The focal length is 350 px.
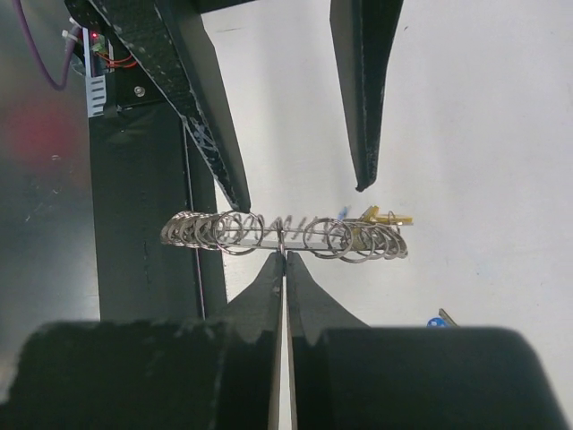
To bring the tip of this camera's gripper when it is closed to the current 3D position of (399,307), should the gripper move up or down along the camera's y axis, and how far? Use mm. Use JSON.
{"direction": "down", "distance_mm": 86}

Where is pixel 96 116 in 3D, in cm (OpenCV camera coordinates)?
(-25.9, -13.9, 47.0)

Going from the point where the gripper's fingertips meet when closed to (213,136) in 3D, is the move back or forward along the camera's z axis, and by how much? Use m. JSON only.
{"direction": "back", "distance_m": 0.039}

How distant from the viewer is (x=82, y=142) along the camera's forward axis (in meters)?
0.469

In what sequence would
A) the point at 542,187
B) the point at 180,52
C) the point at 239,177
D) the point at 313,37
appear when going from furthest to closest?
the point at 313,37 > the point at 542,187 > the point at 239,177 > the point at 180,52

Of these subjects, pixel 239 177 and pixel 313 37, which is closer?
pixel 239 177

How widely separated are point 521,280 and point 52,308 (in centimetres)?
57.9

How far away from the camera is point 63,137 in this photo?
47.3cm

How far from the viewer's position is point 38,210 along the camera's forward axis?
466mm

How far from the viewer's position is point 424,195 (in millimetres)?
420

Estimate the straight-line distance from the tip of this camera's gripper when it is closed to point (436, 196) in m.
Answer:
0.327

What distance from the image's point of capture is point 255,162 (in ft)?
1.461

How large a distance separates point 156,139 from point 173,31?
39.8 cm

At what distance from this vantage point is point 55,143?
474 mm

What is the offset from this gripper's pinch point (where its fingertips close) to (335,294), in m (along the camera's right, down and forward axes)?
(0.059, 0.072, 0.269)

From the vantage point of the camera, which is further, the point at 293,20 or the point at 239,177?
the point at 293,20

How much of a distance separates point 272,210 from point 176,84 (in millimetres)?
340

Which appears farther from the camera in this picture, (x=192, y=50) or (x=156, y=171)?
(x=156, y=171)

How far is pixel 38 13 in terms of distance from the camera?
19.66 inches

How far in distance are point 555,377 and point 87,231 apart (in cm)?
58.8

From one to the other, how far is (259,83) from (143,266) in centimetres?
27.8

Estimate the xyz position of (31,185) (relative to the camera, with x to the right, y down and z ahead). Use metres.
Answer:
(-0.348, -0.046, 0.471)

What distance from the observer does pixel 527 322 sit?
1.293ft

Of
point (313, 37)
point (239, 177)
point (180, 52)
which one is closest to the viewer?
point (180, 52)

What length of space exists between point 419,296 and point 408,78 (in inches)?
10.63

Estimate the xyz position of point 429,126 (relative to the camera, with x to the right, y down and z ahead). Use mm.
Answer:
(175, -114, 428)

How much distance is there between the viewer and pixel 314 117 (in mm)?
443
